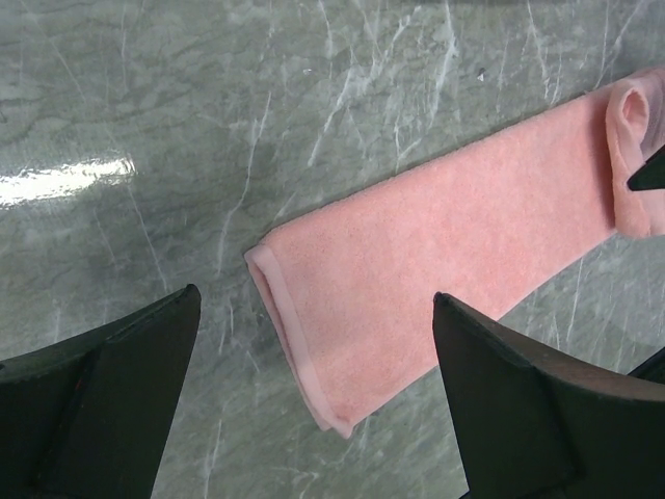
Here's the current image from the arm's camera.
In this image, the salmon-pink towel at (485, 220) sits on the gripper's right.
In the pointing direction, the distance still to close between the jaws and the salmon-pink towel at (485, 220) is 18.4 cm.
